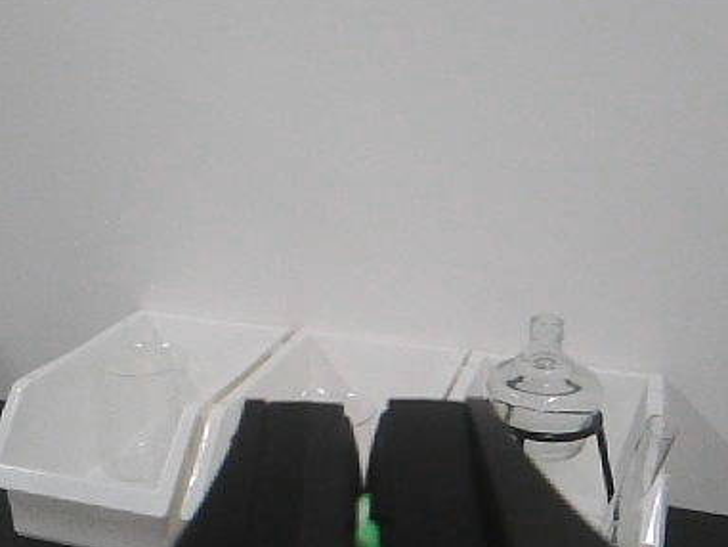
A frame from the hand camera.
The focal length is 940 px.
Estimate the true distance between the green spoon seen at (365,542) and the spot at (171,261).
Looks like 31.7 inches.
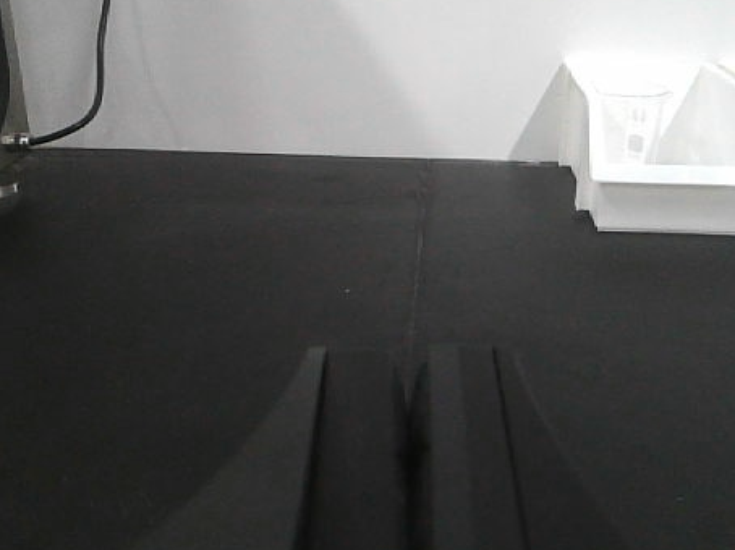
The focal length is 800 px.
Estimate the true distance between the spot at (520,154) and the spot at (675,243).
Looks like 10.0 inches.
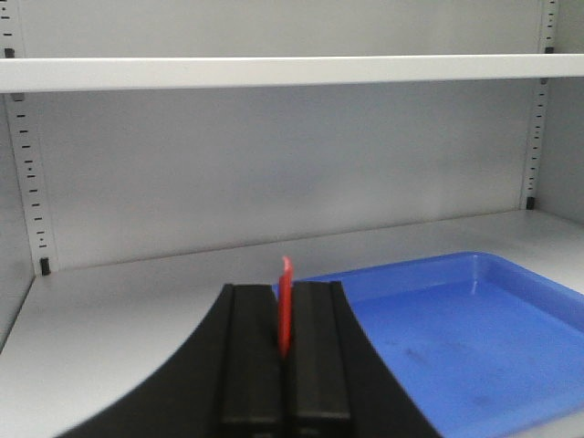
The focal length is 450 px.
Estimate the true distance between the red spoon seen at (285,311) and the blue tray seen at (474,329).
Looks like 17.3 inches.
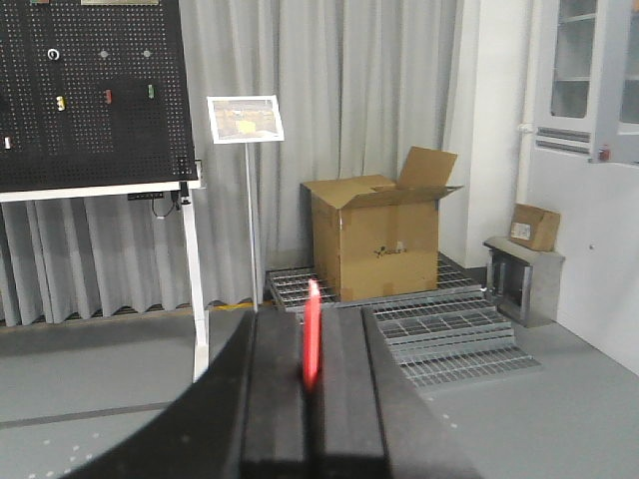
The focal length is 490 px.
Estimate the true distance between the spot at (46,252) and the red spoon seen at (312,345).
Looks like 102.3 inches.
